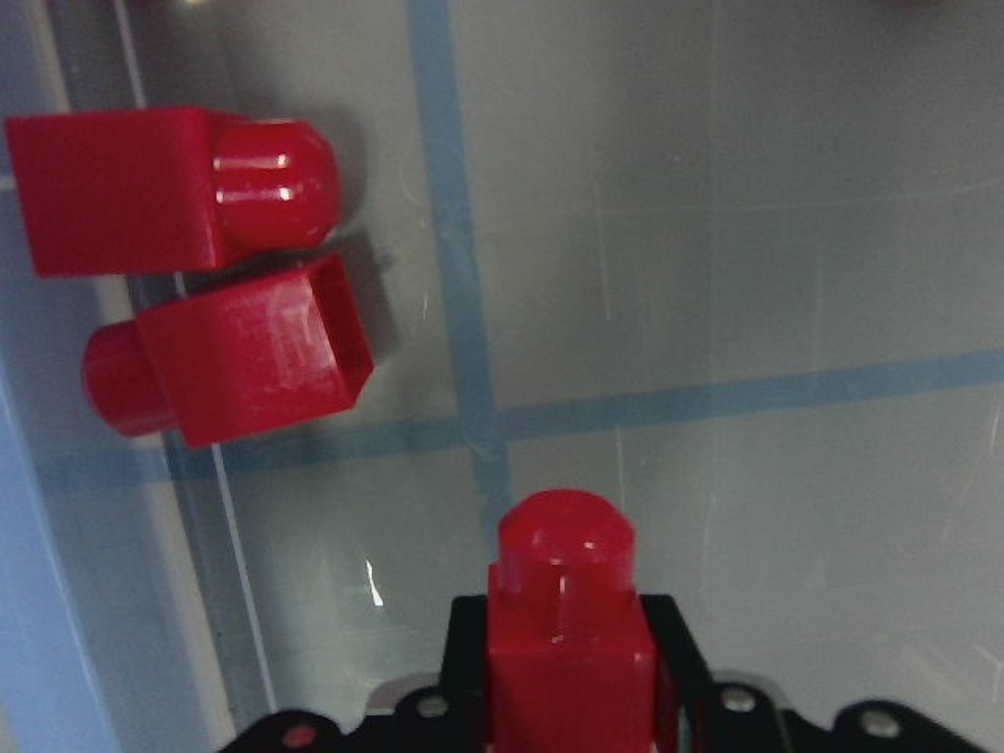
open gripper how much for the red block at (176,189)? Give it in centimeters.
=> approx. 3.1 centimeters
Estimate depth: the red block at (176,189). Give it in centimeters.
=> approx. 14.1 centimeters
